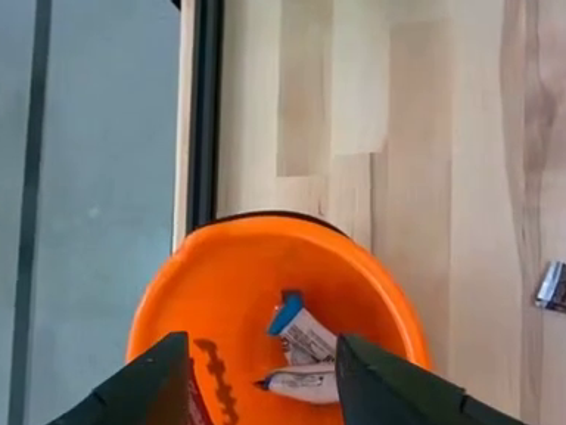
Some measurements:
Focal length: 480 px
Operator: Estimate the camera's range to the orange bucket seen at x=232, y=266. Give it in inches.
Robot: 11.8 inches.
